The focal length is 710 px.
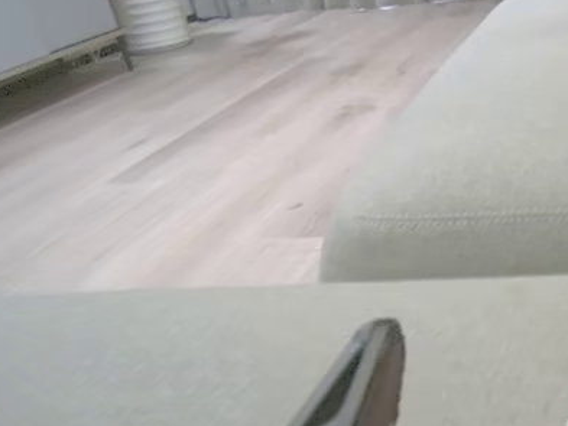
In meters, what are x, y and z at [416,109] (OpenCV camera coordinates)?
(0.142, -0.116, 0.799)

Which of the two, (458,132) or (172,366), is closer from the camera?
(172,366)

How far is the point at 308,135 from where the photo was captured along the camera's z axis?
6.608 ft

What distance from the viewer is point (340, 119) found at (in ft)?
6.943

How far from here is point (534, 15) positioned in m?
1.078

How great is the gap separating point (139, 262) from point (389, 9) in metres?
2.625

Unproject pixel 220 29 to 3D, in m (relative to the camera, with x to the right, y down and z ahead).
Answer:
(-0.284, -0.913, 3.982)

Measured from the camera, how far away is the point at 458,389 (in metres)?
0.295

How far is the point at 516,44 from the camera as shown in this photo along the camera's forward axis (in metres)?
0.908

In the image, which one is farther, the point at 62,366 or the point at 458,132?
the point at 458,132

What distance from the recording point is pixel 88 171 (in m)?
2.123

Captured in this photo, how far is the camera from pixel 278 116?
7.435 feet

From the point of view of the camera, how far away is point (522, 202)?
55.8 centimetres

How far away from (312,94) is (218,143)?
44.3cm

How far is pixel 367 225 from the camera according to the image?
0.618 meters

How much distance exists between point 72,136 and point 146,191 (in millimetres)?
691

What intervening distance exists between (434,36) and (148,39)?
4.279 feet

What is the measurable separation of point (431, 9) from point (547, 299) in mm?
3393

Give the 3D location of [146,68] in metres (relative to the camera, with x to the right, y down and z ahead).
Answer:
(-0.519, -0.579, 3.314)

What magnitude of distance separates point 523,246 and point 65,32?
2.698m
